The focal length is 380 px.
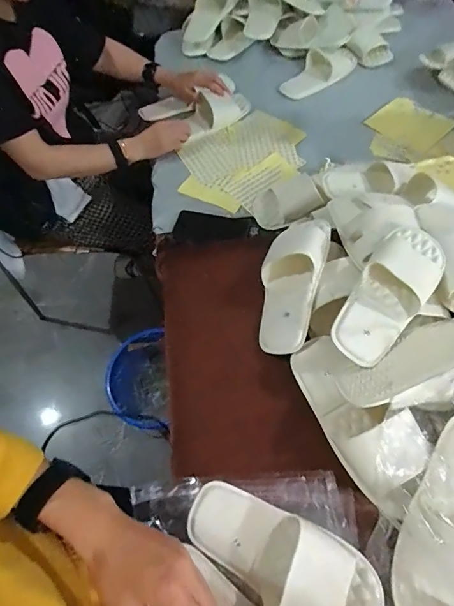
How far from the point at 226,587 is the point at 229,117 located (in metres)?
0.98

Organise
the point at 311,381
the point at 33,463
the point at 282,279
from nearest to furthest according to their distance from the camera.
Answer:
the point at 33,463 → the point at 311,381 → the point at 282,279

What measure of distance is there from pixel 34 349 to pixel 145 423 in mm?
671

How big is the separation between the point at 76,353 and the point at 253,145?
1020 mm

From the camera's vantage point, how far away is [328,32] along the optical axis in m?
1.11

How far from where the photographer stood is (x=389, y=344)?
1.702ft

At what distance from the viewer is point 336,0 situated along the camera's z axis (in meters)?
1.06

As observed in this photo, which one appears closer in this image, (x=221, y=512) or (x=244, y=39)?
(x=221, y=512)

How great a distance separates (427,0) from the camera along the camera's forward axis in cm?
122.7

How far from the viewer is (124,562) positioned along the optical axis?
33.1cm

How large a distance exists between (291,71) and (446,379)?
96.7cm

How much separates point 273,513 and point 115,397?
787 millimetres

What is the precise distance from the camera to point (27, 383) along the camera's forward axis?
145.7 centimetres

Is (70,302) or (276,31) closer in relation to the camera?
(276,31)

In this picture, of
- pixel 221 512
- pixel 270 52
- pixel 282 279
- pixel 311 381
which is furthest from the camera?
pixel 270 52

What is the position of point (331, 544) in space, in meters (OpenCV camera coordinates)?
(0.118, 0.273, 0.436)

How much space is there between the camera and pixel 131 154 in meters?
0.91

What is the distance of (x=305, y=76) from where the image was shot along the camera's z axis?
3.485 ft

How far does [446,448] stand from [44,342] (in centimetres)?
142.0

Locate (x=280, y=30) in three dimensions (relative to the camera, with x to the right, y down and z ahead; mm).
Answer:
(157, -792, 1121)

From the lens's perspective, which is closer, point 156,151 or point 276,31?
point 156,151

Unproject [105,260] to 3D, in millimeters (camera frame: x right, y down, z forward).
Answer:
(-462, -161, 1464)

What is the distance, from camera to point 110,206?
104.8cm
